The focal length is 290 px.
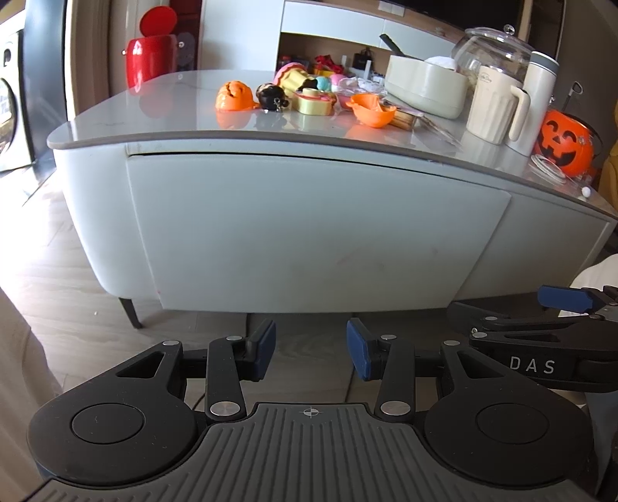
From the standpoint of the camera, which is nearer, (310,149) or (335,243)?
(310,149)

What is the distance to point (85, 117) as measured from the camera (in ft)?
0.894

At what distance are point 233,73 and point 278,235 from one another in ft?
1.608

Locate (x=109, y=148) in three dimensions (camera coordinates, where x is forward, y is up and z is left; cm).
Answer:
(21.8, 10.2, 19.2)

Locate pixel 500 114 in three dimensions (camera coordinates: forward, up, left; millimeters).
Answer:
(373, 239, -324)

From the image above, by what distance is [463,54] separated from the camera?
47.9 centimetres

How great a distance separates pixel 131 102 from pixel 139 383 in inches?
16.92

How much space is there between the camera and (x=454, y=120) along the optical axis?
0.484 m

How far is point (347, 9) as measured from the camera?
1.147m

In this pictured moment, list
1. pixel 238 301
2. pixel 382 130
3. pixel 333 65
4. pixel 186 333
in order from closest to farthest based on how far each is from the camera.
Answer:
pixel 382 130
pixel 238 301
pixel 186 333
pixel 333 65

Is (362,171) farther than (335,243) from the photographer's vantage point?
No

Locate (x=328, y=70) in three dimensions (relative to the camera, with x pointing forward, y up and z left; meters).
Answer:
(1.487, 1.098, -0.118)

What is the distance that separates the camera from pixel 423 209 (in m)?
0.306

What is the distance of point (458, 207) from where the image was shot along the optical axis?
30.8 cm

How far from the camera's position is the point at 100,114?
0.282 metres

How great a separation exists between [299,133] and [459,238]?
0.790 feet

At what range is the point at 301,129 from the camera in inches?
10.01

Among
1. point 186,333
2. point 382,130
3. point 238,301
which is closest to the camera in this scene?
point 382,130

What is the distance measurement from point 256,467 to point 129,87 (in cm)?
147.3

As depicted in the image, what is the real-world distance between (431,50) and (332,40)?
2.028 ft

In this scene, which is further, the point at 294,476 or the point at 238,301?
the point at 238,301

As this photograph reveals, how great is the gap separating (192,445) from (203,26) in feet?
5.685

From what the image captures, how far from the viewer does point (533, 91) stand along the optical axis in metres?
0.358
